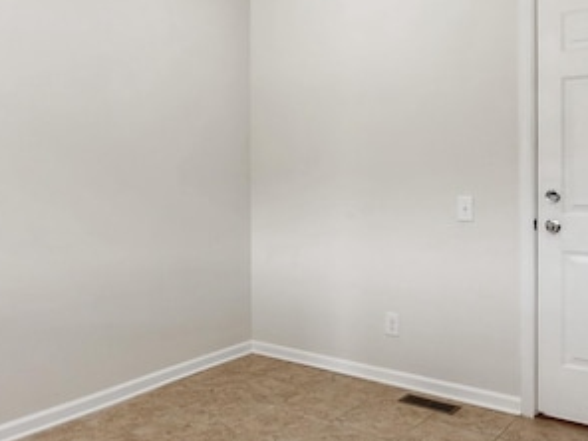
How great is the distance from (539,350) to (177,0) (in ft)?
8.66

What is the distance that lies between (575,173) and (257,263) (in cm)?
195

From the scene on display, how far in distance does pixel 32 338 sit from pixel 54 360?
0.56 ft

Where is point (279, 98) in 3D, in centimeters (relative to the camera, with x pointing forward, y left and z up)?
(397, 10, 77)

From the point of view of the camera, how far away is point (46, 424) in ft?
9.50

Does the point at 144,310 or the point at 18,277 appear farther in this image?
the point at 144,310

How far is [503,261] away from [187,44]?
6.81 feet

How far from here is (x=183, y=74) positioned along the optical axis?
360 cm

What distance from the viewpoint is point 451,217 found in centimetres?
337

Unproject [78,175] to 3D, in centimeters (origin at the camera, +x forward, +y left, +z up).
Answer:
(301, 105, 22)

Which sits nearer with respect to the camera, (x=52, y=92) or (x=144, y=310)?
(x=52, y=92)

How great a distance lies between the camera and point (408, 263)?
11.6 ft

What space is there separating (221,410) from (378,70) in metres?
1.99

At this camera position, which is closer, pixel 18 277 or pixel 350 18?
pixel 18 277

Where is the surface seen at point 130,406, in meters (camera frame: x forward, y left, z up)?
(3.21, 0.84, -0.94)

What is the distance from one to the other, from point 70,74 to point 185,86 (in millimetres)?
809

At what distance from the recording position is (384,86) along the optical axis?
11.6ft

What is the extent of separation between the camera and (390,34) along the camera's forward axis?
3493mm

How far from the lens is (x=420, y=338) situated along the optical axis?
353cm

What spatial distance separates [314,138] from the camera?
383 centimetres

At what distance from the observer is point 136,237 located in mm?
3350
